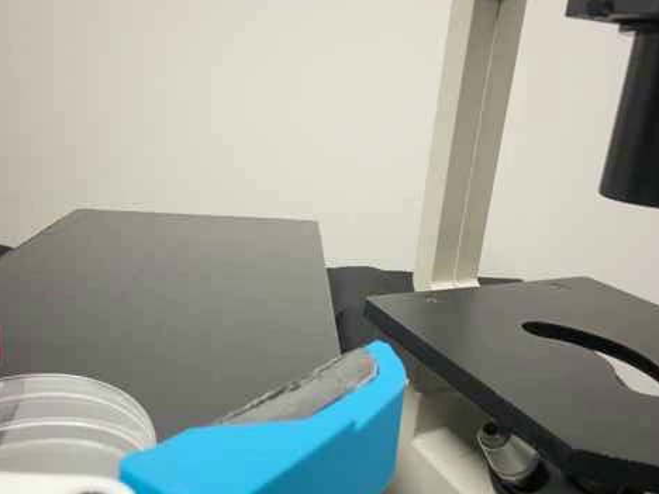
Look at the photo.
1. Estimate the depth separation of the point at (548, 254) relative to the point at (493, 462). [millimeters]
809 mm.
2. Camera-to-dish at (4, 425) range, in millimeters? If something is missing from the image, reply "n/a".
221 mm.
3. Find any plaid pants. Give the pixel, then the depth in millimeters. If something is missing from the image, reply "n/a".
n/a
